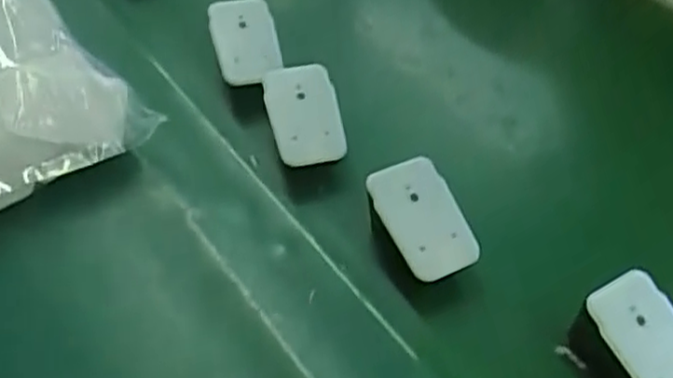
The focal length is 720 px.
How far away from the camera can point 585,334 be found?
36.6cm

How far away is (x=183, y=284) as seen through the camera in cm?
37.5

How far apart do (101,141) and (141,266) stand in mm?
75

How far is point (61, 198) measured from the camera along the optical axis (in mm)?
419

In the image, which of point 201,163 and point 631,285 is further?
point 201,163

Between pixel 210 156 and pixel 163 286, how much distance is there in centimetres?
9.7

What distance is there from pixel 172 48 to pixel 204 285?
348 millimetres

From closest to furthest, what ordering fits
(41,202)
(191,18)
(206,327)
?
(206,327)
(41,202)
(191,18)

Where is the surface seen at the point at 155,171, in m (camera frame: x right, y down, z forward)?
(-0.112, -0.011, 0.445)

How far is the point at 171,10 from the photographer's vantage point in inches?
22.36

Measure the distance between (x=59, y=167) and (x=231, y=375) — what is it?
6.01 inches

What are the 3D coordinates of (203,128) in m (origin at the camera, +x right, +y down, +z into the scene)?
(-0.081, -0.037, 0.438)

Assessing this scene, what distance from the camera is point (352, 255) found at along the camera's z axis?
0.431 m

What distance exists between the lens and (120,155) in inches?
16.82

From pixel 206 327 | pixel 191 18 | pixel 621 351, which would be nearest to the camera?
pixel 621 351

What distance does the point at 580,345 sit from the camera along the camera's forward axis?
14.51 inches

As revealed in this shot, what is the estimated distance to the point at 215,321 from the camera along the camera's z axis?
0.372m

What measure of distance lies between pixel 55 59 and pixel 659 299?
346 millimetres

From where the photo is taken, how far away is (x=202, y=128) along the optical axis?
0.439 metres

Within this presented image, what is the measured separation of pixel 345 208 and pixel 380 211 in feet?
0.163

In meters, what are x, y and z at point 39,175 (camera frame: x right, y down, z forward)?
(-0.166, -0.008, 0.402)

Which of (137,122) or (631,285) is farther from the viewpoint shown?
(137,122)
